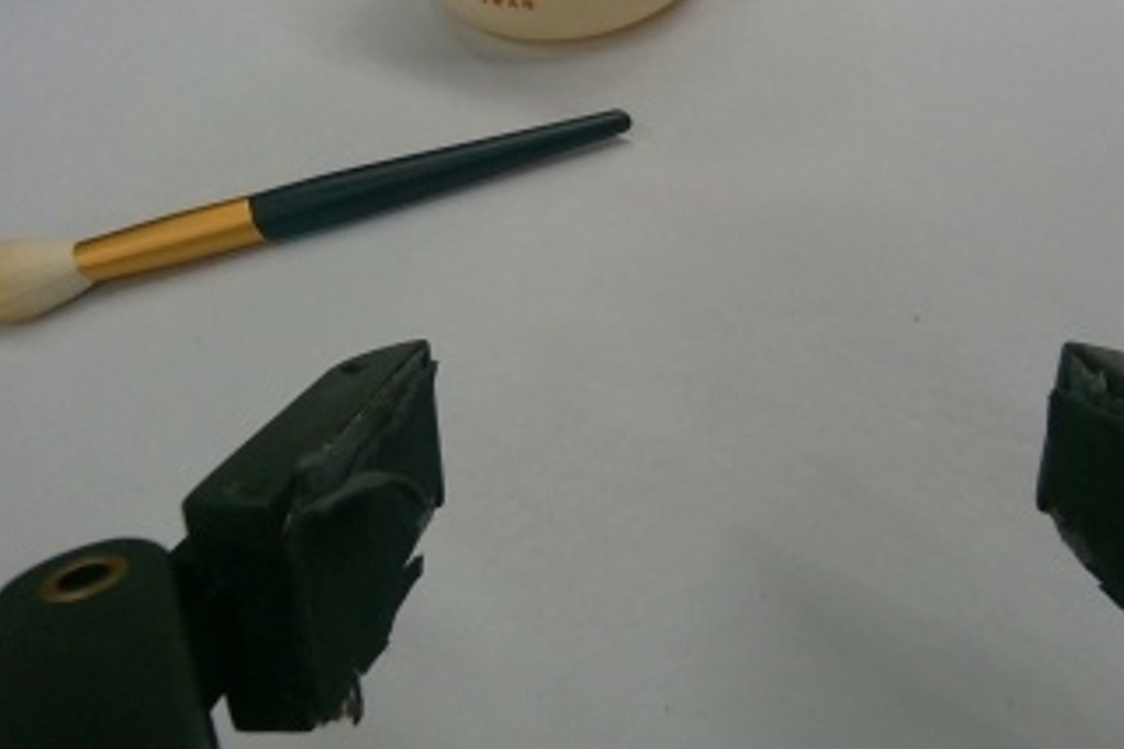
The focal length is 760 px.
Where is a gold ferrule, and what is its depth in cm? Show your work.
Position in the image: (208, 232)
Edge pixels: (79, 264), (252, 220)
Size in pixels = √((252 - 79)² + (264 - 220)²) = 179 px
True size ≈ 4.5 cm
Distance = focal length × true size / size in pixels = 760 × 4.5 / 179 = 19.1 cm
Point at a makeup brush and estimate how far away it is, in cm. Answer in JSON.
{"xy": [22, 274], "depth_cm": 19.4}
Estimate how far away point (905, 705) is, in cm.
13.4
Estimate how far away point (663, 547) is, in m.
0.153
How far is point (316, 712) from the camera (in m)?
0.068
